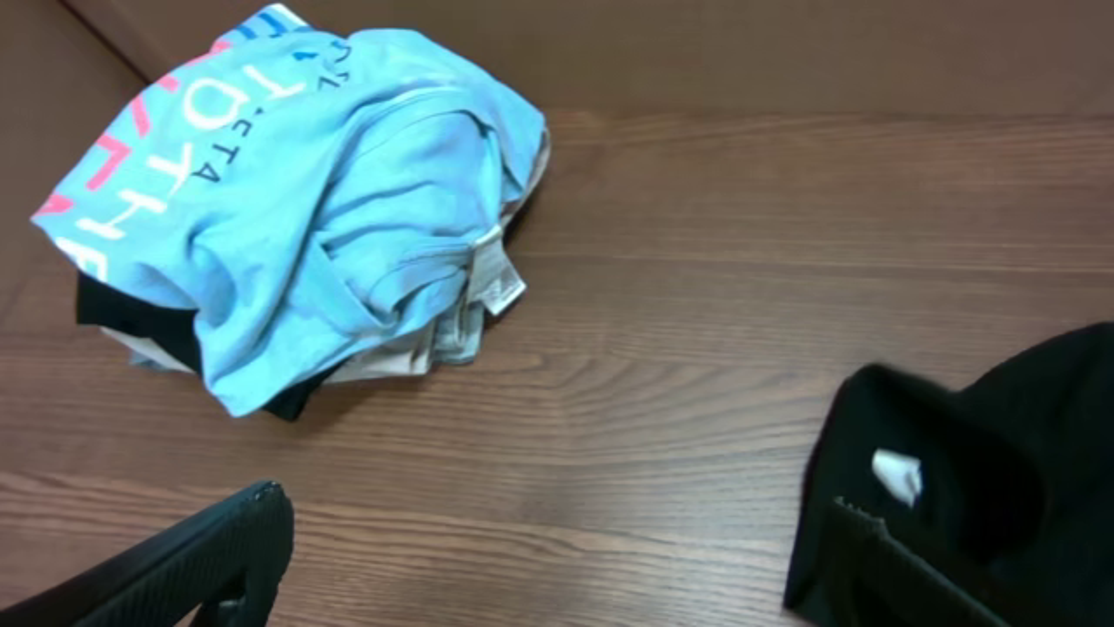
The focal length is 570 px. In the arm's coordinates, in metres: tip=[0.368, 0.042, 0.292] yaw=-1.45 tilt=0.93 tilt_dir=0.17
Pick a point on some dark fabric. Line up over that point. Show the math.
Dark fabric: at (1006, 438)
Spot straight below the gripper: (586, 580)
Error right in the picture ≈ 0.270 m
Error up in the picture ≈ 0.080 m
Picture right, in the arm's axes = (cos(yaw), sin(yaw)) = (cos(-1.45), sin(-1.45)) = (0.121, -0.993)
Picture up, in the arm's axes = (-sin(yaw), cos(yaw)) = (0.993, 0.121)
Move = error right × picture right + error up × picture up = 0.270 × (0.121, -0.993) + 0.080 × (0.993, 0.121) = (0.112, -0.258) m
Target = tip + move = (0.368, 0.042) + (0.112, -0.258) = (0.480, -0.216) m
Distance to move = √(0.112² + (-0.258)²) = 0.281 m
Lined up before moving (within 0.02 m)? 0.281 ≥ 0.02, so no
